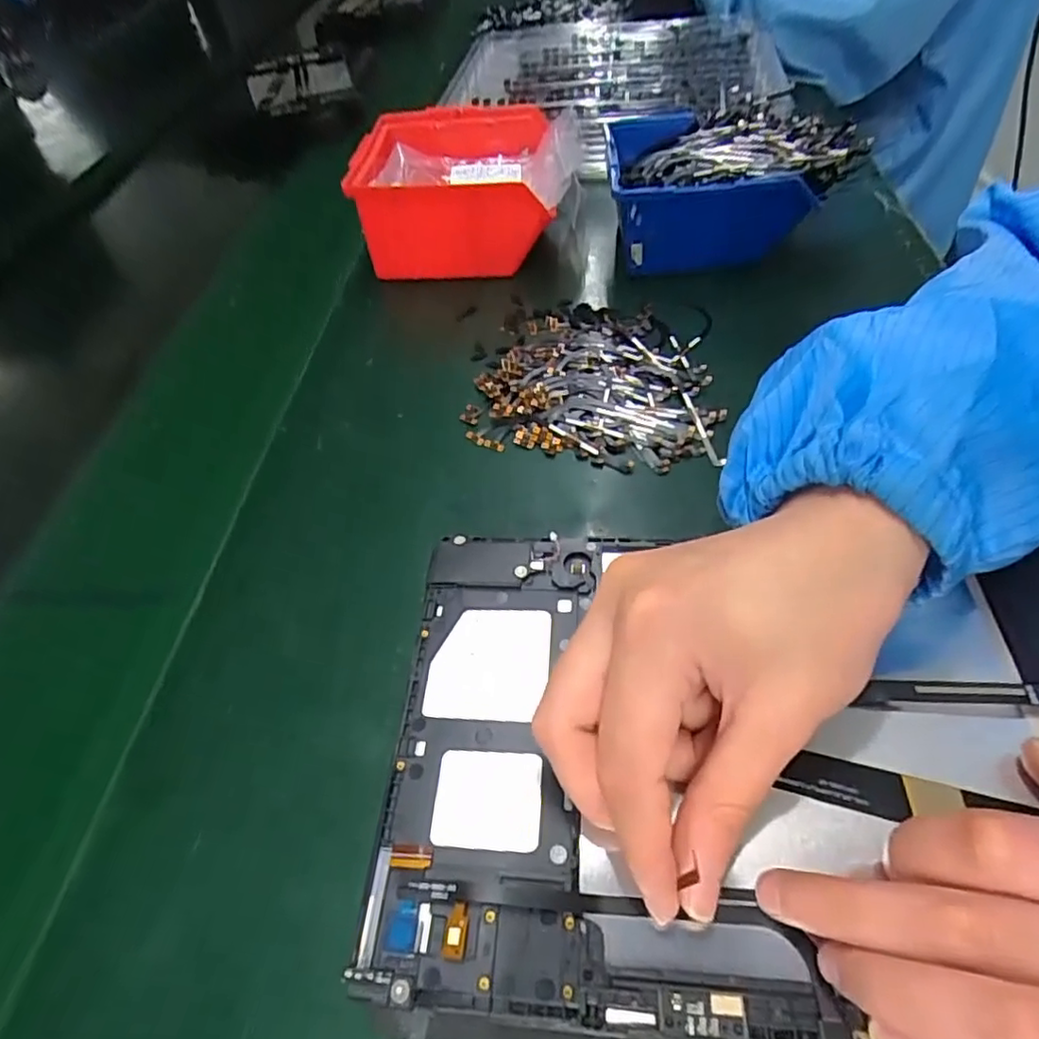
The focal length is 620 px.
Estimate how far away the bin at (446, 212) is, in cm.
43.6
